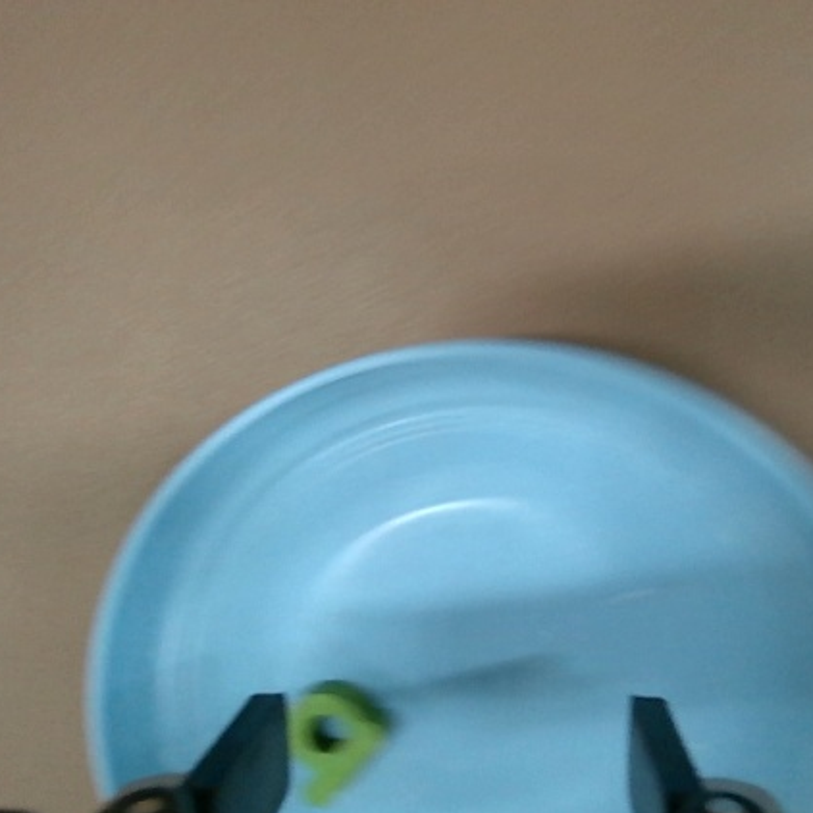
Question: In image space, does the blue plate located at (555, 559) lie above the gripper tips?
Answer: yes

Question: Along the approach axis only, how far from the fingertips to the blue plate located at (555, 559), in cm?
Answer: 2.7 cm

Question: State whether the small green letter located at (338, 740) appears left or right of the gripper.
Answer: left

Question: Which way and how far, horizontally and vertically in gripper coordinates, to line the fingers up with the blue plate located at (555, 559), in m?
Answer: 0.023 m right; 0.038 m up

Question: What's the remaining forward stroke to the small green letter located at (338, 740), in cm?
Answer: 3.3 cm

